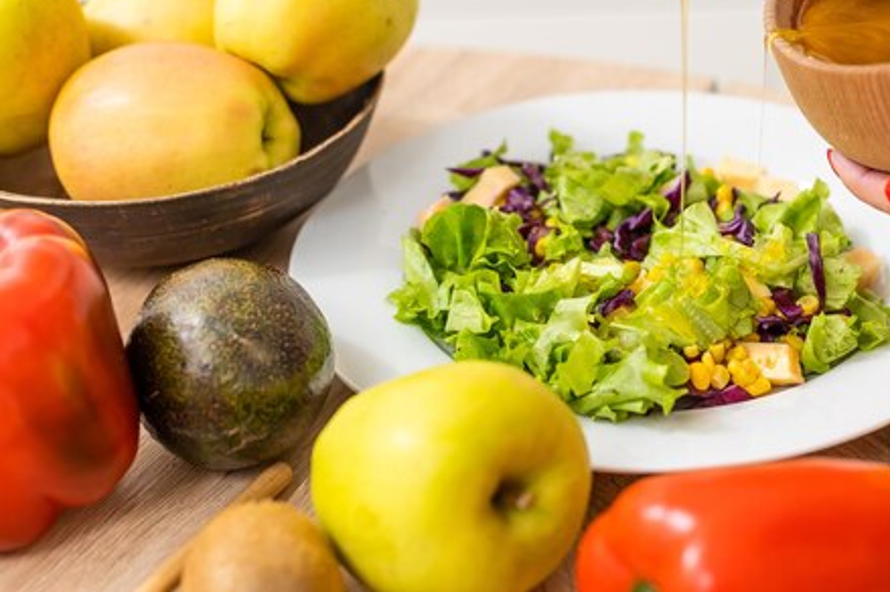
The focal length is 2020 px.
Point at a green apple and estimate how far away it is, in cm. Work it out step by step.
Location: (167, 122)
Opposite edges: (49, 132), (290, 112)
Apparent size = sqrt((290 - 49)**2 + (132 - 112)**2) = 242 px
Physical size ~ 9.8 cm
Depth = focal length * physical size / apparent size = 2020 * 9.8 / 242 = 81.8 cm
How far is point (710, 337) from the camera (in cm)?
77.3
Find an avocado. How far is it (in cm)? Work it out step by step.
Location: (230, 363)
Opposite edges: (221, 258), (238, 467)
Apparent size = sqrt((238 - 221)**2 + (467 - 258)**2) = 210 px
Physical size ~ 7.3 cm
Depth = focal length * physical size / apparent size = 2020 * 7.3 / 210 = 70.2 cm
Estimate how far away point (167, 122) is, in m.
0.81
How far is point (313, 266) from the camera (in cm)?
83.2
